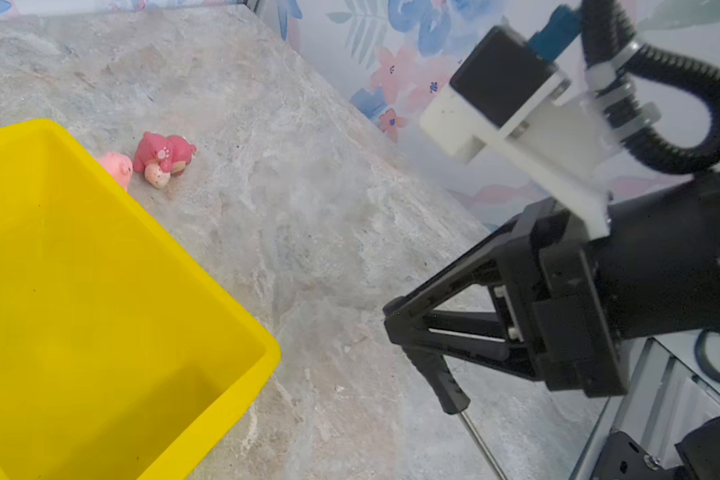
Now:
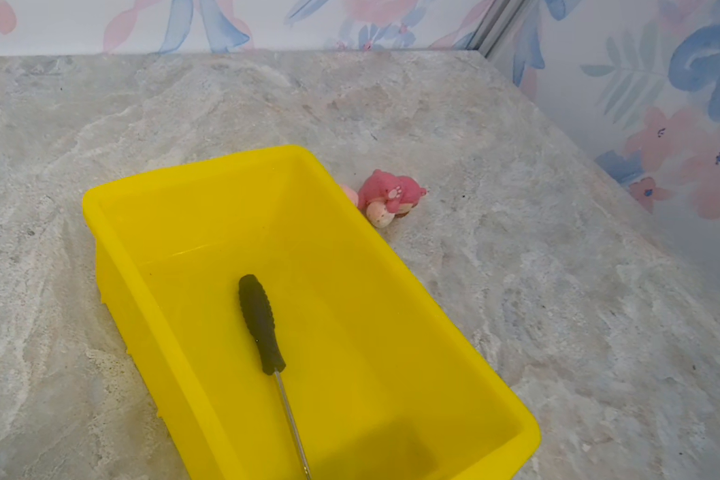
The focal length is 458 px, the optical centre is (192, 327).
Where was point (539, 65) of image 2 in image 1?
[297, 15]
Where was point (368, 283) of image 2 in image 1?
[134, 246]
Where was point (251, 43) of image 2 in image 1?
[15, 9]
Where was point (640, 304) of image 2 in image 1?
[385, 219]
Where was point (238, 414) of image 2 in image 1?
[27, 401]
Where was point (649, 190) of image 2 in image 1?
[392, 119]
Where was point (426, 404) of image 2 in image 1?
[202, 347]
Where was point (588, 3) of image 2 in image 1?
out of view
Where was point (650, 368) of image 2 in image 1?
[394, 271]
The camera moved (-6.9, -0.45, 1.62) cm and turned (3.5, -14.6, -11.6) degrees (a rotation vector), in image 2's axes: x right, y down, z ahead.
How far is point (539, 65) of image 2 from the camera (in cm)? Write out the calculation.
Same point in image 1: (297, 15)
Lens distortion: small, but non-square pixels can throw off triangulation
Estimated depth ~ 67.3 cm
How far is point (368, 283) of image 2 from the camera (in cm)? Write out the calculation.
Same point in image 1: (134, 246)
Lens distortion: small
Corrected for the turn = (134, 246) rotated by (-3.5, 14.6, 11.6) degrees = (265, 276)
Parallax in x = 265 - 368 = -103 px
Pixels from centre = 265 - 192 = 73 px
Depth = (focal length * move right - pixels from centre * move ahead) / parallax = (458 * (-6.9) - 73 * 1.62) / (-103) = (-3160.2 - 118.26) / (-103) = -3278.46 / (-103) = 31.8 cm
